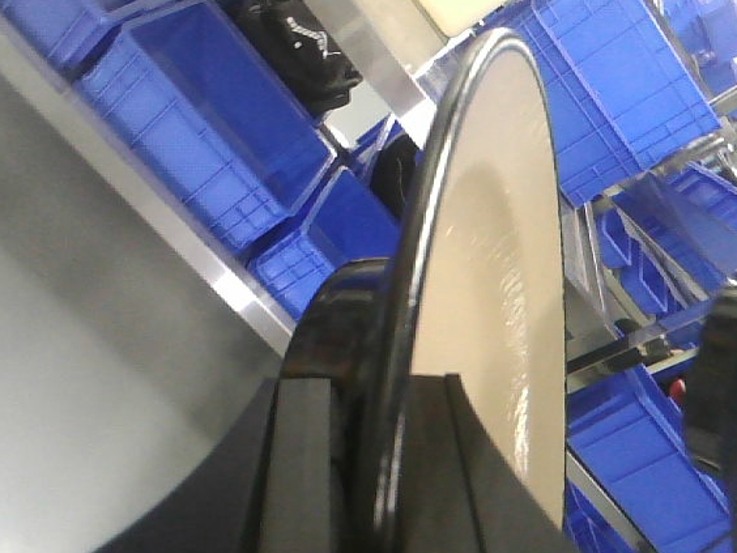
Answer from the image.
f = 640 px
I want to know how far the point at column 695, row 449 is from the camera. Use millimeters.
Maybe 331 millimeters.
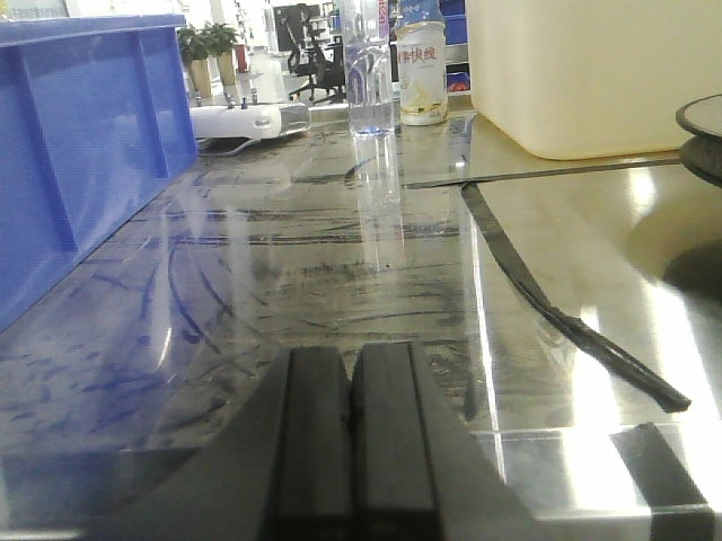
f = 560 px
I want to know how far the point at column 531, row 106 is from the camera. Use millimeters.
Maybe 531 millimeters.
